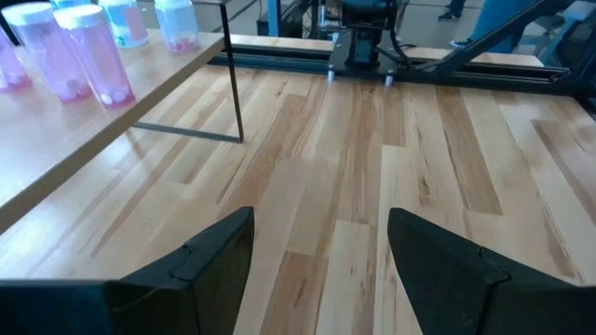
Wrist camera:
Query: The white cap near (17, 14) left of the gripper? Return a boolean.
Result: true
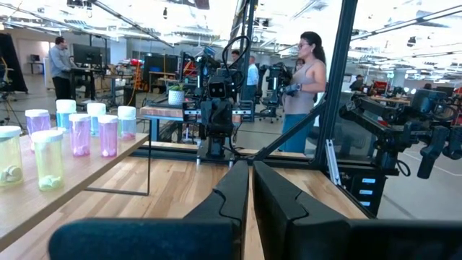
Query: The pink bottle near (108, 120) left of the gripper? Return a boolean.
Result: true
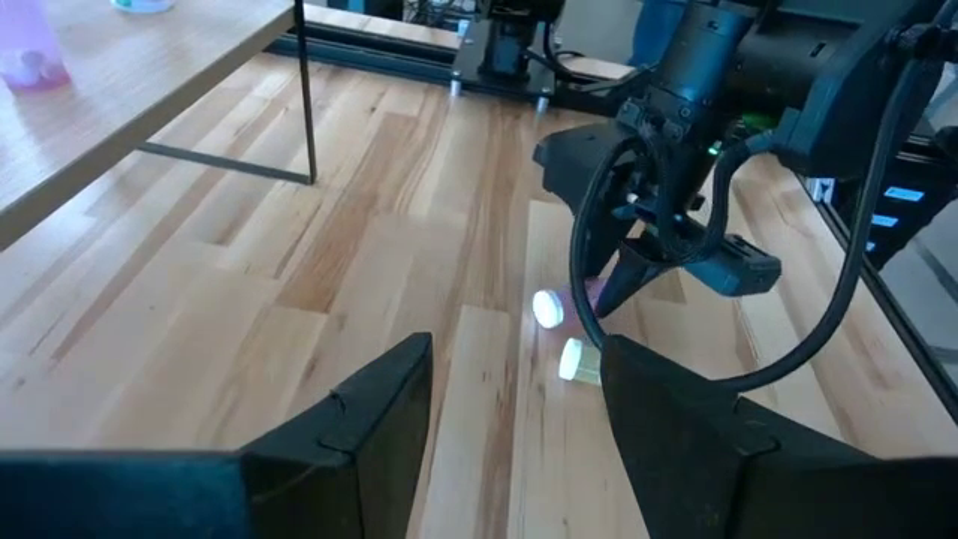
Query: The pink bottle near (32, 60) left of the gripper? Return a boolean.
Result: true
